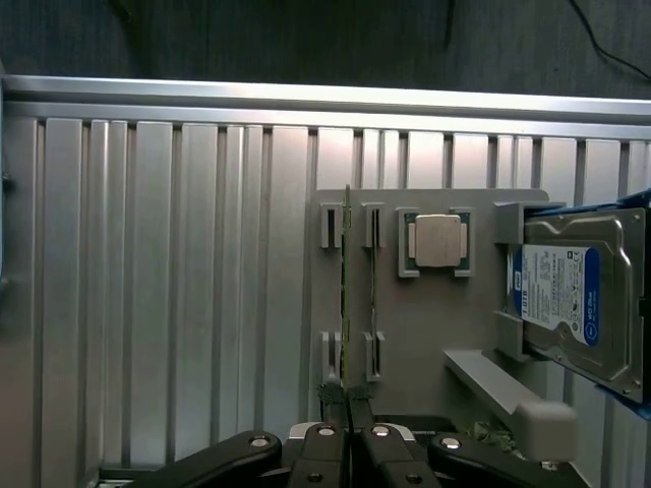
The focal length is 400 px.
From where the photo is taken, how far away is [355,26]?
4.013ft

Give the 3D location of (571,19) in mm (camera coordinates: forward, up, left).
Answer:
(1257, 727, -782)

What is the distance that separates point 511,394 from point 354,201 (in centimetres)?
18.8

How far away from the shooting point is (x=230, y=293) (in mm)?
353

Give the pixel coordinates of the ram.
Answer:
[344, 273]

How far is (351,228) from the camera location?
346 mm

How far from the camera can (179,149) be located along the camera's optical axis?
13.97 inches

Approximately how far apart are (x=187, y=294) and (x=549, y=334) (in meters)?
0.290

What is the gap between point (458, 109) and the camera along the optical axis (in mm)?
352

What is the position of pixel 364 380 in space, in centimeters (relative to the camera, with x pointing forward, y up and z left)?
(34.5, -11.4, -3.4)

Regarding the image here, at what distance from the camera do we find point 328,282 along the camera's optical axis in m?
0.349

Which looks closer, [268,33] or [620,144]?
[620,144]

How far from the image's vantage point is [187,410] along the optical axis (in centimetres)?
35.4

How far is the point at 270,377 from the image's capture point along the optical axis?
35.4cm

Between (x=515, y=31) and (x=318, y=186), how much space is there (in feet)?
4.101

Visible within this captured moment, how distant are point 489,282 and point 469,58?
112.7 centimetres

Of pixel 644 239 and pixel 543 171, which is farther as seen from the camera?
pixel 543 171

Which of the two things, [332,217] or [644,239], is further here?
[332,217]
